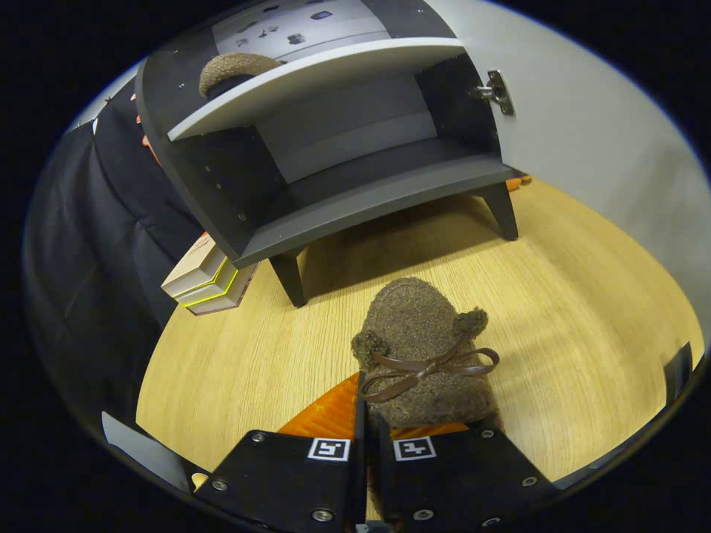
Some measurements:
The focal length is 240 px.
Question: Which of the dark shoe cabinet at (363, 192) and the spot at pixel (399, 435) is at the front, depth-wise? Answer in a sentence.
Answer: The dark shoe cabinet at (363, 192) and the spot at pixel (399, 435) differ in depth, and the closer of them is the spot at pixel (399, 435).

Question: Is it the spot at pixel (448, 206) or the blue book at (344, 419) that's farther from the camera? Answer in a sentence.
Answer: I don't see a blue book.

